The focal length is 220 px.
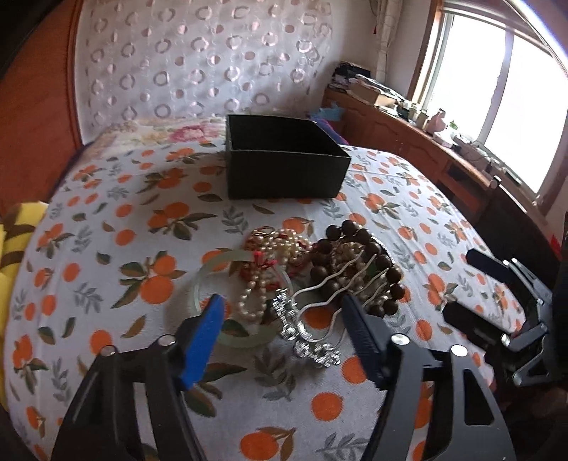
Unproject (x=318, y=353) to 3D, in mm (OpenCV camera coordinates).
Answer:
(21, 69, 121)

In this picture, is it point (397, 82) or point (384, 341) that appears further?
point (397, 82)

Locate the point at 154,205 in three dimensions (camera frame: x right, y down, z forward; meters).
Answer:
(-0.134, -0.038, 0.196)

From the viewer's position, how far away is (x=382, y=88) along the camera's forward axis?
51.64 inches

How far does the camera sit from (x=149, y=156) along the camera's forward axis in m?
0.26

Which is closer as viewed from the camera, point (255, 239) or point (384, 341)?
point (384, 341)

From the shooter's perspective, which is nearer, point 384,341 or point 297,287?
point 384,341

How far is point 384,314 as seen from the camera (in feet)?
0.49

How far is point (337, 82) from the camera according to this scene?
173.5 cm

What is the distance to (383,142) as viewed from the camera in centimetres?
141.8

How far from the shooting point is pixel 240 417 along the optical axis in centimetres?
9.5

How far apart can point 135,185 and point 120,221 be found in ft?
0.21

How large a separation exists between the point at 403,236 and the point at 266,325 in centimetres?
19.0

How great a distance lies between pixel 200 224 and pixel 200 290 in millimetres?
69

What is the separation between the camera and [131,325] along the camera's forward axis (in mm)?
116

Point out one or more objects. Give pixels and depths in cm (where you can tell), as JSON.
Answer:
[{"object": "silver hair comb", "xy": [312, 340], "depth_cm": 12.7}, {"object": "pale green bangle", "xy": [227, 330]}, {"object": "open black box", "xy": [284, 167], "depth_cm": 20.3}, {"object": "dark wooden bead bracelet", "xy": [359, 262]}]

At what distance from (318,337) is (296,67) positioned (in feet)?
7.36

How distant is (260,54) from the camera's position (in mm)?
1407
